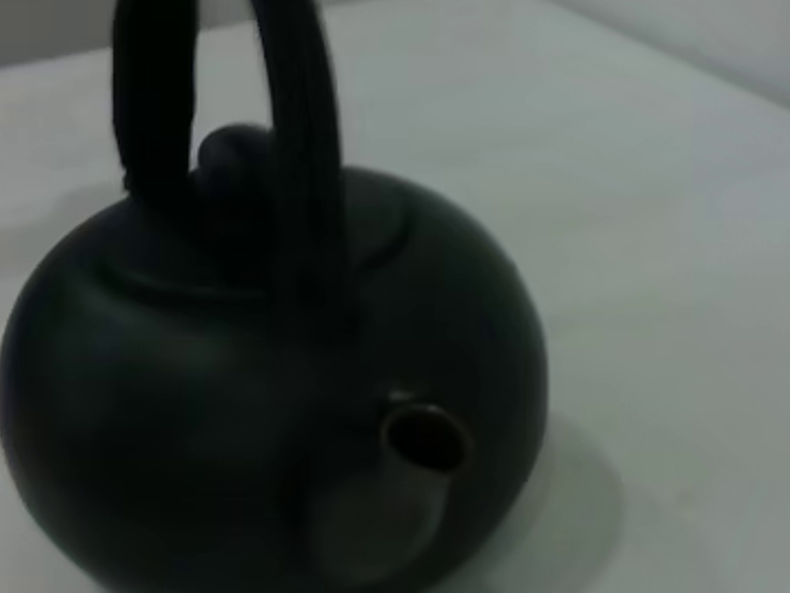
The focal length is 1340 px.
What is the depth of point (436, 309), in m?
0.29
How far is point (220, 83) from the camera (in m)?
0.65
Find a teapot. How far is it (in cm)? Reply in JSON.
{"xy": [209, 467], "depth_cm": 27.2}
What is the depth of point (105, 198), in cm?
53.9
